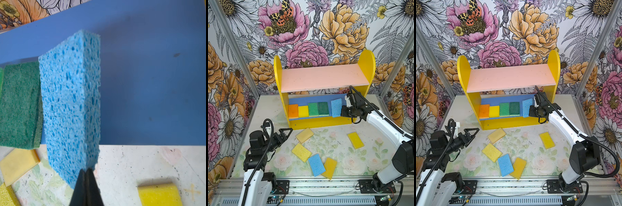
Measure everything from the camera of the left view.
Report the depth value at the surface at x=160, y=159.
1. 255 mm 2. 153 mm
1
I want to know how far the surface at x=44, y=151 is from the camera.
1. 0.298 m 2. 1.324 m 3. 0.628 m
1
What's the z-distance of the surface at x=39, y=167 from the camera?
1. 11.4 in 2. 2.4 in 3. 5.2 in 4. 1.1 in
1
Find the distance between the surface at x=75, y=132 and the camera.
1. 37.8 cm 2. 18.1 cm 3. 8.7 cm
3
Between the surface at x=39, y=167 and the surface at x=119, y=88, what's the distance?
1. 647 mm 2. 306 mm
2
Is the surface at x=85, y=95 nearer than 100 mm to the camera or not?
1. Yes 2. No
1
